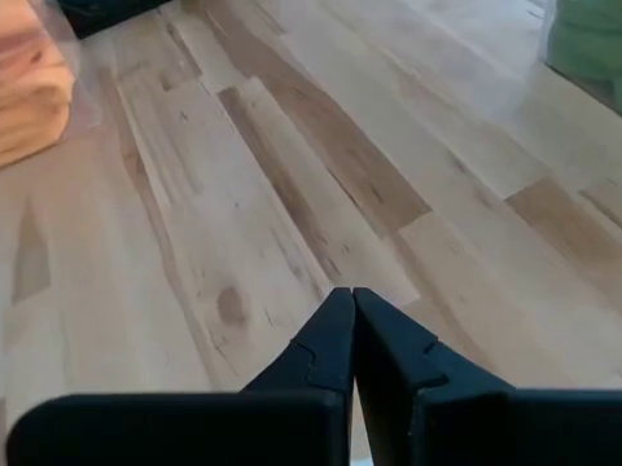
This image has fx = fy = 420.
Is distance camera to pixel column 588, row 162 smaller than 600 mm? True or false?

true

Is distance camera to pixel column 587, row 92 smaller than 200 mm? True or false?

false

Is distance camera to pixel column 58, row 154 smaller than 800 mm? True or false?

true

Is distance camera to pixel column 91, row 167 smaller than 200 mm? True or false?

false

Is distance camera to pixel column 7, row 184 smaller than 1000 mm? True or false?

true

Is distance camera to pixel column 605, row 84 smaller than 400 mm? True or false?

true

